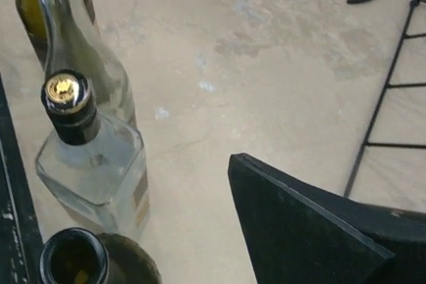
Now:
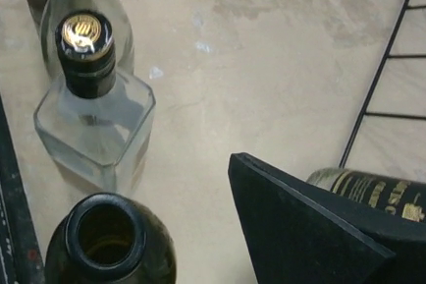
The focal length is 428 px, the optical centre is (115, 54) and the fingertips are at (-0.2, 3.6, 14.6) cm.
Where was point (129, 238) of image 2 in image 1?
[99, 268]
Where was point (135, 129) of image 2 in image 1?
[125, 170]
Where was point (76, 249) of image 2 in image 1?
[49, 276]
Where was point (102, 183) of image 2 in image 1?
[101, 221]
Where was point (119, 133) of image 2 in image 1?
[110, 174]
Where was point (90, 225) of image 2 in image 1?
[65, 257]
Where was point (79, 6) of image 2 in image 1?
[74, 60]
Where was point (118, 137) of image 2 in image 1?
[110, 178]
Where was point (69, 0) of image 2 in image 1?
[66, 55]
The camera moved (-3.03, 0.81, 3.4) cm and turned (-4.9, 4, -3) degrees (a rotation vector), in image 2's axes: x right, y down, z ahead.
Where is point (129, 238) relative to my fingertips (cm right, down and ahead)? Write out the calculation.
Match in image 1: (99, 268)
Lens distortion: small
With the camera's turn undone = (99, 268) rotated by (4.9, -4, 3) degrees = (60, 223)
Disparity in x = 60 − 129 = -69 px
Pixels from centre = 60 − 115 = -55 px
Depth = (focal length × move right − pixels from centre × move ahead) / disparity = (428 × (-3.03) − (-55) × 3.4) / (-69) = (-1296.84 − (-187)) / (-69) = -1109.84 / (-69) = 16.1 cm
Right of the camera = (x − centre x) × depth / focal length = (129 − 115) × 16.1 / 428 = 0.5 cm
Down from the camera = (y − centre y) × depth / focal length = (238 − 54) × 16.1 / 428 = 6.9 cm
Offset = (right, down, depth) − fingertips = (0.5, 6.9, 16.1) − (-0.2, 3.6, 14.6) = (0.7, 3.3, 1.5) cm
Is that point where the fingertips would close? no
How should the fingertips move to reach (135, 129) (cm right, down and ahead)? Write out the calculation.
Match in image 1: (125, 170)
Lens distortion: small
With the camera's turn undone = (125, 170) rotated by (4.9, -4, 3) degrees = (90, 131)
Disparity in x = 90 − 135 = -45 px
Pixels from centre = 90 − 115 = -25 px
Depth = (focal length × move right − pixels from centre × move ahead) / disparity = (428 × (-3.03) − (-25) × 3.4) / (-45) = (-1296.84 − (-85)) / (-45) = -1211.84 / (-45) = 26.9 cm
Right of the camera = (x − centre x) × depth / focal length = (135 − 115) × 26.9 / 428 = 1.3 cm
Down from the camera = (y − centre y) × depth / focal length = (129 − 54) × 26.9 / 428 = 4.7 cm
Offset = (right, down, depth) − fingertips = (1.3, 4.7, 26.9) − (-0.2, 3.6, 14.6) = (1.5, 1.1, 12.3) cm
Is that point where the fingertips would close? no
